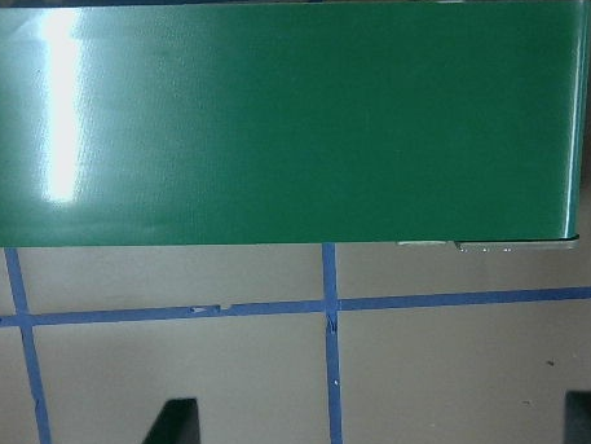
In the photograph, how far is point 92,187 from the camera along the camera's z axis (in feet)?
1.275

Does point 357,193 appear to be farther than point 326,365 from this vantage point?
No

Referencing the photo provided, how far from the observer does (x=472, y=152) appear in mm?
366

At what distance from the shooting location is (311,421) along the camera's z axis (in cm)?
51.2

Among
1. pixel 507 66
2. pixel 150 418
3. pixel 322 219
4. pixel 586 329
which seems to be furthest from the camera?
pixel 150 418

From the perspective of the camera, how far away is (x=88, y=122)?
377 millimetres

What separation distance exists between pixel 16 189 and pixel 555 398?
437 mm

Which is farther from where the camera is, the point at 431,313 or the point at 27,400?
the point at 27,400

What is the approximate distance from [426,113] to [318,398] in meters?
0.263

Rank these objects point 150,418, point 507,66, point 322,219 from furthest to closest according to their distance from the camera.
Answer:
point 150,418, point 322,219, point 507,66

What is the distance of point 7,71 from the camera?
37.2 centimetres

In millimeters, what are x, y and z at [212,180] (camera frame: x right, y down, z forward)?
(-52, -26, 382)

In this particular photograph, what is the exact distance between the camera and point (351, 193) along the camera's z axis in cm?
37.8

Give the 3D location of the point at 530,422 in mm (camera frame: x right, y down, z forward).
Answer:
(197, 168, 501)

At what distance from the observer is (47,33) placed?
0.363 m

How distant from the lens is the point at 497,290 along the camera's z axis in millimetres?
468

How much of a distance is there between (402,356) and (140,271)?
0.719 feet

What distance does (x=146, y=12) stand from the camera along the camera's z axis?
1.166ft

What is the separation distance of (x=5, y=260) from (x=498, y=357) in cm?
39.7

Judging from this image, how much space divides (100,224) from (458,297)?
27.0cm

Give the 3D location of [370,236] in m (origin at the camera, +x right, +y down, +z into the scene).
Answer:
(0.048, 0.009, 0.385)

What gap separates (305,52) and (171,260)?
0.204 meters

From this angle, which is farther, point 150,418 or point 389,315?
point 150,418
